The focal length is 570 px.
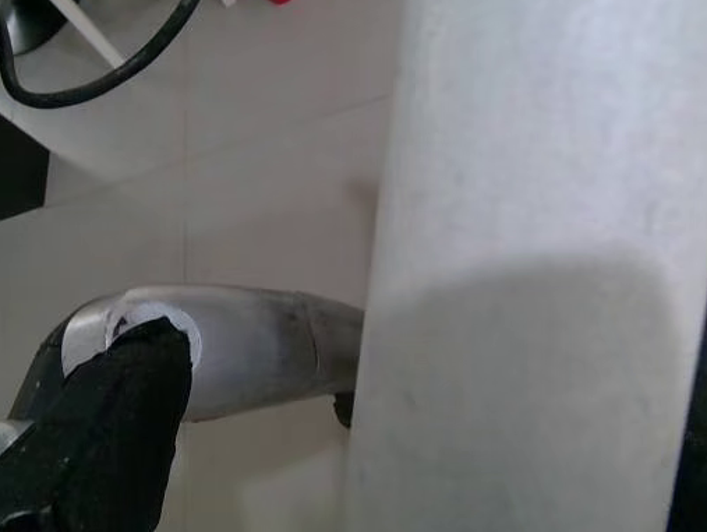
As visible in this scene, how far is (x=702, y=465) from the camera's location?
2.57 inches

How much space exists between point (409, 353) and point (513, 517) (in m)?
0.020

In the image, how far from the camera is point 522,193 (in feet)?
0.184

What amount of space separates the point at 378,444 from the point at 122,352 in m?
0.047

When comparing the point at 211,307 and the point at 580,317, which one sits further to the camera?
the point at 211,307

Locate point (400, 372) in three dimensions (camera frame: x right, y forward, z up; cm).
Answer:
(0.5, 6.3, -1.2)

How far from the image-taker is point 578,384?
0.184 feet

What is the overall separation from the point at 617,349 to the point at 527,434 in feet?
0.040

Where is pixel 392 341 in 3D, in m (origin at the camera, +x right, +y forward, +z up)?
(0.004, 0.064, -0.009)

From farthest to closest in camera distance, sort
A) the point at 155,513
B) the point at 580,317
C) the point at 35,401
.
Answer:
the point at 35,401 > the point at 155,513 > the point at 580,317

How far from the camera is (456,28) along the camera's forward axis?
6.1cm

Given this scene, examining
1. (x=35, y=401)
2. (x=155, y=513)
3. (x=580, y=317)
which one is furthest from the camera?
(x=35, y=401)

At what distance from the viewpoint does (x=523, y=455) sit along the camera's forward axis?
5.7 centimetres

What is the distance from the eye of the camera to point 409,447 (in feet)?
0.197

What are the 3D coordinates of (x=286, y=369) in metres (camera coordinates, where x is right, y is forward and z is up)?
(-0.048, 0.399, -0.074)

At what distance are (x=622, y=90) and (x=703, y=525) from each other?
4.8 cm

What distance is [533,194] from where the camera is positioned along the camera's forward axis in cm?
5.6

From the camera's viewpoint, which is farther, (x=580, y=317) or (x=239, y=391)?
(x=239, y=391)

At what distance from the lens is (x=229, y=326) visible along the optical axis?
0.361 meters

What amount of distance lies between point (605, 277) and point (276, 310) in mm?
362

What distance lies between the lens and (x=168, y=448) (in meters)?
0.086

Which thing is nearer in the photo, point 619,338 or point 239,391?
point 619,338
